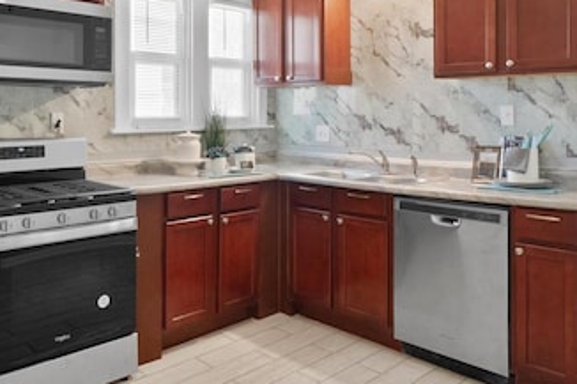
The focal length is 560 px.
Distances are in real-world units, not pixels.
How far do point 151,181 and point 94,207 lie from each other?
1.99ft

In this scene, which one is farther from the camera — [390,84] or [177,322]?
[390,84]

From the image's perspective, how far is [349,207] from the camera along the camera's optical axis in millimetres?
3420

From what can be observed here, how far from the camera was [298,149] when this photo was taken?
179 inches

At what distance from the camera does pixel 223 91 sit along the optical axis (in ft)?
13.8

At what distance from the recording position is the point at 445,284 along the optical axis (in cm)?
305

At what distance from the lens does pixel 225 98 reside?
13.9 feet

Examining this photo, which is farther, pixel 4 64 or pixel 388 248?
pixel 388 248

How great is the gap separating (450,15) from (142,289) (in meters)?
2.32

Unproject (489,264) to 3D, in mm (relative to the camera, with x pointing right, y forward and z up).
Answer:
(963, 2879, -340)

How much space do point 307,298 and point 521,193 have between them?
1502 mm

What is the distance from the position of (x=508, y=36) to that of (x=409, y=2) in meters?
0.93

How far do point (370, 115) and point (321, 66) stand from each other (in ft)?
1.71

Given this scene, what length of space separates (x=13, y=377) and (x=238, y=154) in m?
2.06

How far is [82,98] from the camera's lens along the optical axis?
3.32 metres

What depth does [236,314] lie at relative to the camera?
3658 millimetres

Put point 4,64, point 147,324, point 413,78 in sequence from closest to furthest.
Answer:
point 4,64
point 147,324
point 413,78

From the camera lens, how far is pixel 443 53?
3315 millimetres

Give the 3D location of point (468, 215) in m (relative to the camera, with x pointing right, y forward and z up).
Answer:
(0.88, 2.92, -0.10)

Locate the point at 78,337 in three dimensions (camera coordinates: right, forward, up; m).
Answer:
(-1.00, 2.66, -0.68)

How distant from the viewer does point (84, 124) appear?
3.35 m

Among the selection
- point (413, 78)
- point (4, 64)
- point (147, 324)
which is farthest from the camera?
point (413, 78)

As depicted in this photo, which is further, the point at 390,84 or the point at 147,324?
the point at 390,84
